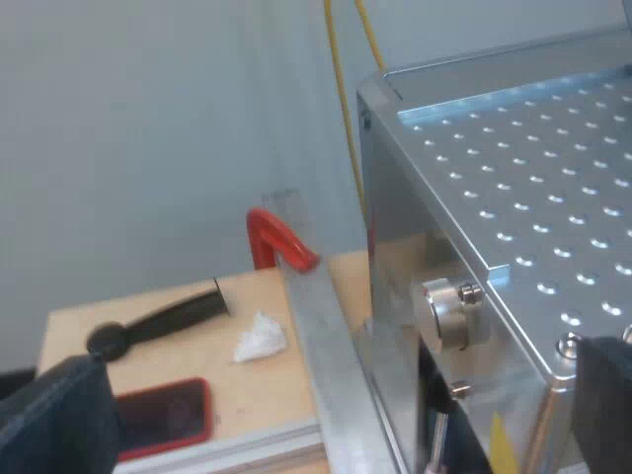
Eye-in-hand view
In camera coordinates, the surface at (299, 306) has a depth of 631 millimeters.
Between the surface at (426, 209) and the surface at (93, 235), the one that comes first in depth is the surface at (426, 209).
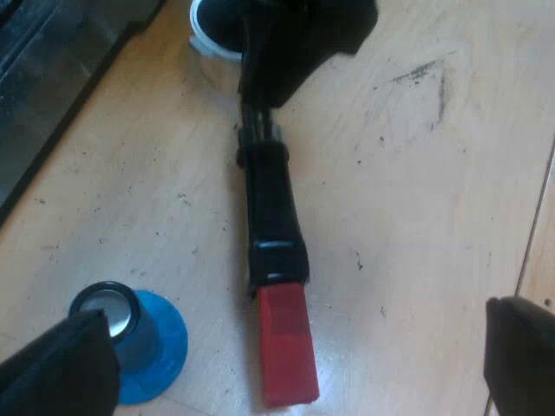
In camera coordinates, the surface at (254, 191) has a depth of 260 millimeters.
Between the surface at (26, 91) and the surface at (534, 22), the one that comes first in depth is the surface at (26, 91).
